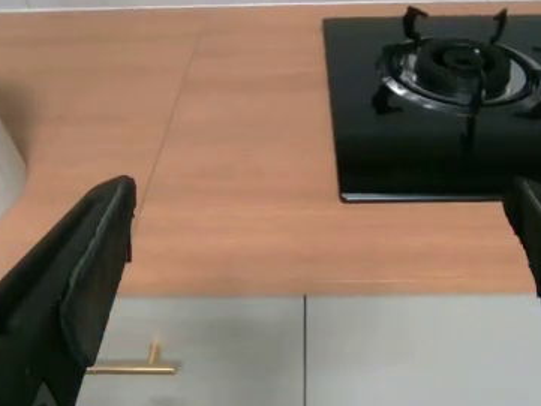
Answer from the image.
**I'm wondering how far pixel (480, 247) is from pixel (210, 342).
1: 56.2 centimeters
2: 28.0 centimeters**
2: 28.0 centimeters

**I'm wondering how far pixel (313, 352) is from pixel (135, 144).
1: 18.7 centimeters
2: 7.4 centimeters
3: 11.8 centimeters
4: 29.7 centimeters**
4: 29.7 centimeters

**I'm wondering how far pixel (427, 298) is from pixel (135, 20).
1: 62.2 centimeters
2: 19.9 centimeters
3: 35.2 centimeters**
1: 62.2 centimeters

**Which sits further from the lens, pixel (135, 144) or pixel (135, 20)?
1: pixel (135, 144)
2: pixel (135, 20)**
2: pixel (135, 20)

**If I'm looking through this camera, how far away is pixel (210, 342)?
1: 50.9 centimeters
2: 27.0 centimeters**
1: 50.9 centimeters

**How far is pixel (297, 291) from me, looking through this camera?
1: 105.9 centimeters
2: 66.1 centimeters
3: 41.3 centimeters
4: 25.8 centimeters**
3: 41.3 centimeters

